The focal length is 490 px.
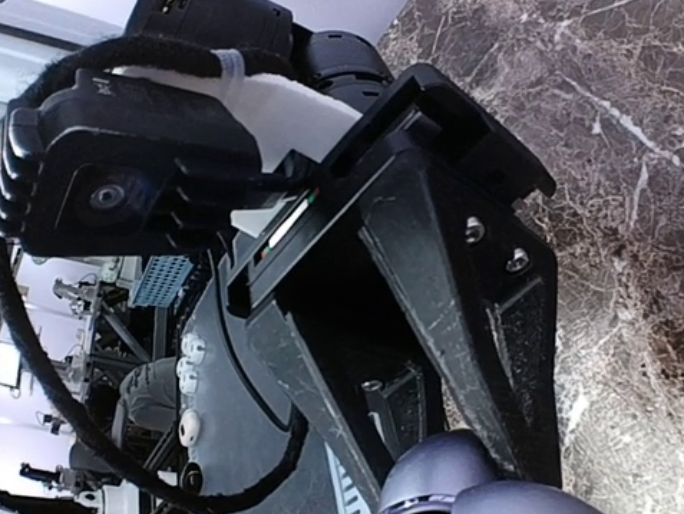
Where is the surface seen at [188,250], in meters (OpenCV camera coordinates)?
(-0.036, -0.002, 0.111)

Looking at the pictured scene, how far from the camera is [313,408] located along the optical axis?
121 millimetres

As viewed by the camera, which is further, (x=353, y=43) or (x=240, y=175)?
(x=353, y=43)

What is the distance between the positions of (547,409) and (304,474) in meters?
0.334

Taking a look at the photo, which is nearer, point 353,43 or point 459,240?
point 459,240

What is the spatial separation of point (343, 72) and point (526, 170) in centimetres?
8.3

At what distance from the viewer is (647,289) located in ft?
0.646

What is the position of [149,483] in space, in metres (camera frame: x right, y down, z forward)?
(-0.053, 0.061, 0.117)

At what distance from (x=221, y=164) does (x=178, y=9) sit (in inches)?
3.69

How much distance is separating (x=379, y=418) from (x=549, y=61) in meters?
0.257

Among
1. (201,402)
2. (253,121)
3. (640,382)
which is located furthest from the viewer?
(201,402)

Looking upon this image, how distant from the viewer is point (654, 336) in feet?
0.615

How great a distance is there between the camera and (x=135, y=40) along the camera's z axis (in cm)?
8.8

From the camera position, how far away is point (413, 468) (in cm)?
9.2

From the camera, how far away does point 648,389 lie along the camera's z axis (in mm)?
182

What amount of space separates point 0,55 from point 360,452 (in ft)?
0.772

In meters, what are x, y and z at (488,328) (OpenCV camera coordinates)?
(0.031, 0.015, 0.101)

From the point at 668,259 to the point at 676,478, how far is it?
98 millimetres

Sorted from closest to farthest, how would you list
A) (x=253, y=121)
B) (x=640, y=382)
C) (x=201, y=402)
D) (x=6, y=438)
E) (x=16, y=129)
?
(x=16, y=129) → (x=253, y=121) → (x=640, y=382) → (x=201, y=402) → (x=6, y=438)

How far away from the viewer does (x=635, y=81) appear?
225 mm

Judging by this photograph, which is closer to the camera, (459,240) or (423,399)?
(459,240)

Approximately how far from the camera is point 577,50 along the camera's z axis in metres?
0.265

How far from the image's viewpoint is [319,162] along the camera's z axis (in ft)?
0.458
